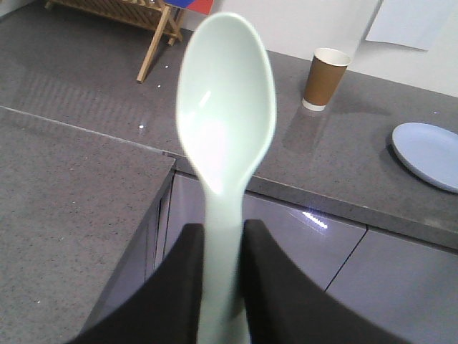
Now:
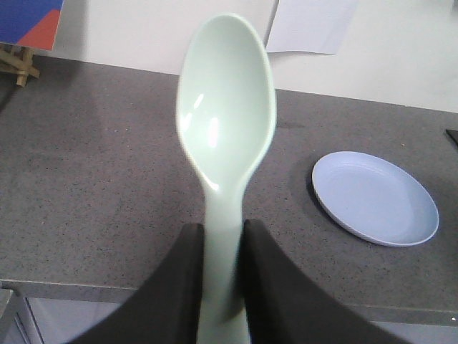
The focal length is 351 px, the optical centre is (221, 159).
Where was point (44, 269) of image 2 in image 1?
hidden
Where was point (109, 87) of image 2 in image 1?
hidden
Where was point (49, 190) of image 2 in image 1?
hidden
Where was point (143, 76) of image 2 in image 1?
hidden
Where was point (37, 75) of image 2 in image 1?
[181, 39]
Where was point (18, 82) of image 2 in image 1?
[169, 42]
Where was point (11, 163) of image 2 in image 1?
[168, 91]
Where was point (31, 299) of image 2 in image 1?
[176, 175]
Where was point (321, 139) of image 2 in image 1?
[403, 116]
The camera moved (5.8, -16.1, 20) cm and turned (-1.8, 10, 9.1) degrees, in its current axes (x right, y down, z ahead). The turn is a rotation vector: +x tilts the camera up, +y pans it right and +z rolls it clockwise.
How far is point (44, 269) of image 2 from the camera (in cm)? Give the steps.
Match in image 1: hidden, so can't triangulate
Depth by eye: about 46.5 cm
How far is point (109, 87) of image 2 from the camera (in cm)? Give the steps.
Match in image 1: hidden, so can't triangulate
Depth by eye: about 81.4 cm
